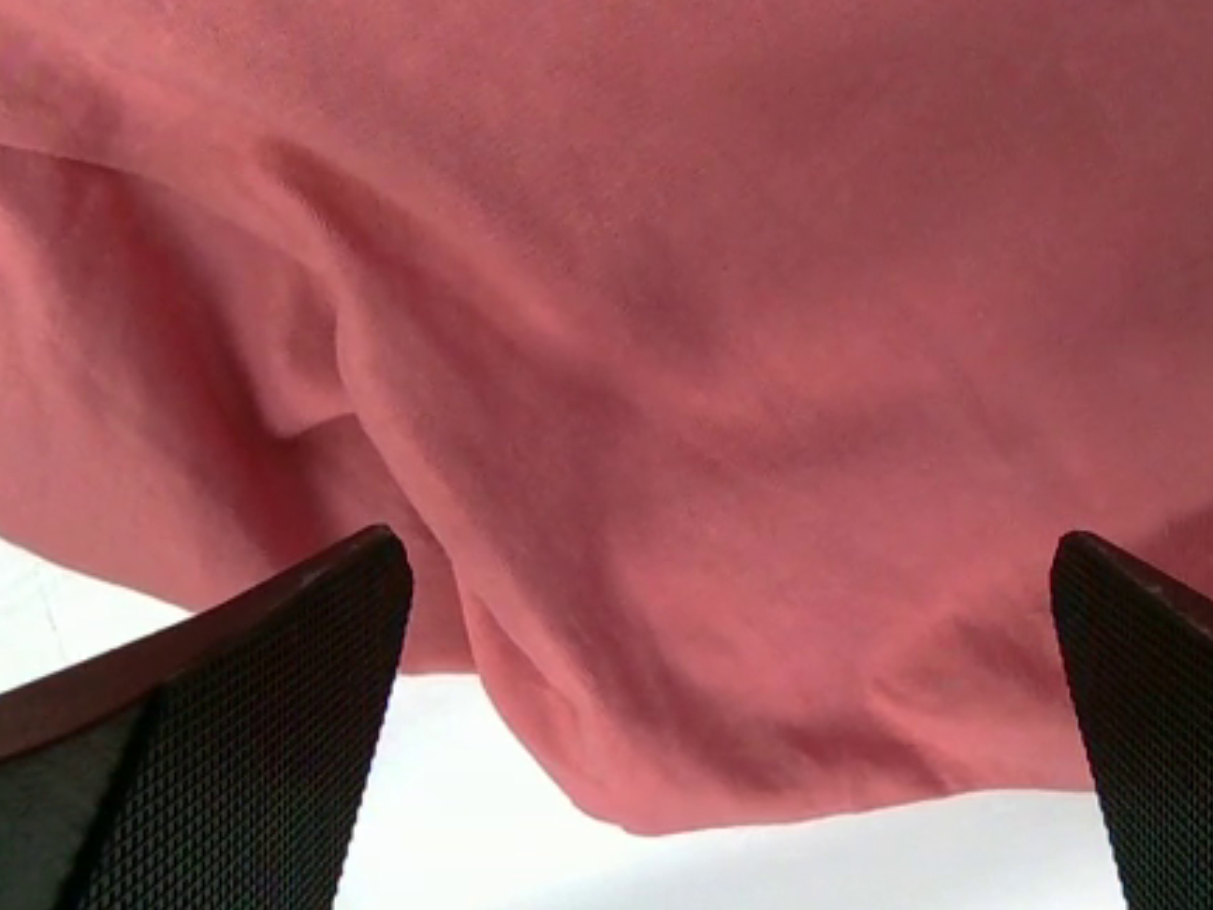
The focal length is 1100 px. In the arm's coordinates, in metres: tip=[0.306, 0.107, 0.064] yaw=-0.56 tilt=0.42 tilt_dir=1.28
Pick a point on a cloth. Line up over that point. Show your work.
Cloth: at (742, 198)
Where the gripper would land: (758, 409)
Error right in the image ≈ -0.003 m
Error up in the image ≈ 0.037 m
Image right, in the arm's axes = (cos(yaw), sin(yaw)) = (cos(-0.56), sin(-0.56)) = (0.847, -0.531)
Image up, in the arm's axes = (-sin(yaw), cos(yaw)) = (0.531, 0.847)
Move = error right × image right + error up × image up = -0.003 × (0.847, -0.531) + 0.037 × (0.531, 0.847) = (0.017, 0.033) m
Goal = tip + move = (0.306, 0.107) + (0.017, 0.033) = (0.323, 0.140) m
Length of the move = √(0.017² + 0.033²) = 0.037 m
Lined up before the move (within 0.02 m)? 0.037 ≥ 0.02, so no
